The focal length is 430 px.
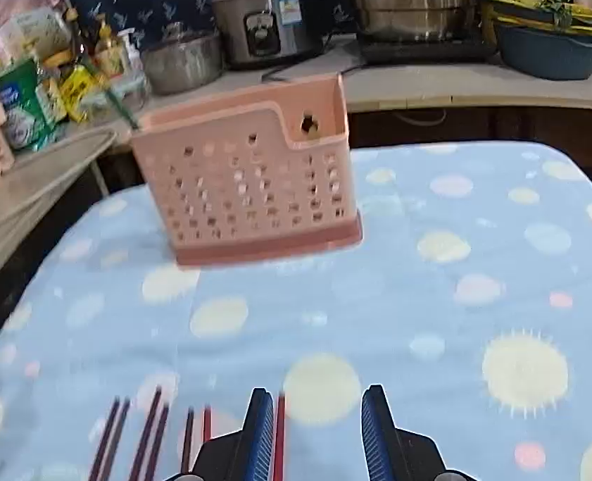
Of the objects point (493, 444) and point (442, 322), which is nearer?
point (493, 444)

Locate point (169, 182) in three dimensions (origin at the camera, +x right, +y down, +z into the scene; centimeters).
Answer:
(-11.1, -5.3, 37.4)

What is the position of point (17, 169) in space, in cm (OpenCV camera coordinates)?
(-51.0, -14.5, 67.7)

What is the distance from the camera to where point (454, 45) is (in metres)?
0.77

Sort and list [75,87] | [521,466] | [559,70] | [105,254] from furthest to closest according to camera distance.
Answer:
[75,87], [559,70], [105,254], [521,466]

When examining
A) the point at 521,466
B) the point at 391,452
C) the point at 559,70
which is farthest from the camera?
the point at 559,70

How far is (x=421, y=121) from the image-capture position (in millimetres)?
741

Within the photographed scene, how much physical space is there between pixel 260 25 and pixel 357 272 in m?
0.71

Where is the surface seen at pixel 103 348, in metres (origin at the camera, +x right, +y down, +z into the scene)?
(-0.170, 0.091, 0.350)

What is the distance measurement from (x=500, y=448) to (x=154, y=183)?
343mm

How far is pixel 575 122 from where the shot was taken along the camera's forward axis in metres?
0.72

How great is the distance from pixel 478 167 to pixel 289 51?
23.11 inches

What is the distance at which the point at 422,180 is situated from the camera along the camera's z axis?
477 mm

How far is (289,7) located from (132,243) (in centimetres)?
65.4

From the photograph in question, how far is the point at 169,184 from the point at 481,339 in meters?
0.29

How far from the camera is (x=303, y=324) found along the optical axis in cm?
32.8

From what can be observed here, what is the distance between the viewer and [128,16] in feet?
3.74

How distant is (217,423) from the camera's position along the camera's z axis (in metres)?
0.27

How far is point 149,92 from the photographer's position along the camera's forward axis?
94.6 centimetres

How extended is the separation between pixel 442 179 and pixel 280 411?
325 millimetres

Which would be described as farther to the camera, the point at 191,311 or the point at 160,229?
the point at 160,229

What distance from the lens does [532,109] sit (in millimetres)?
720

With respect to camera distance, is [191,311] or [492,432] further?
[191,311]
